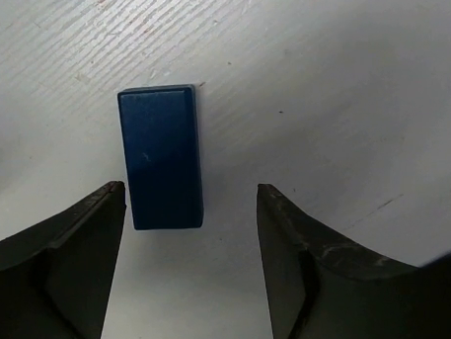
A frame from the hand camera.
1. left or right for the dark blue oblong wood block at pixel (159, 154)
left
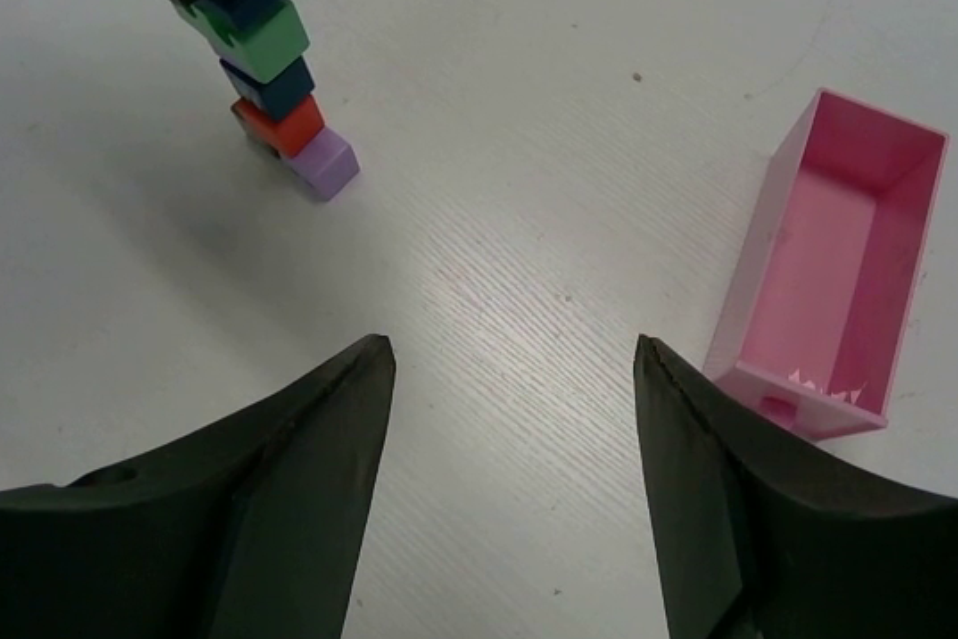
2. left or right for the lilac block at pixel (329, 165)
left
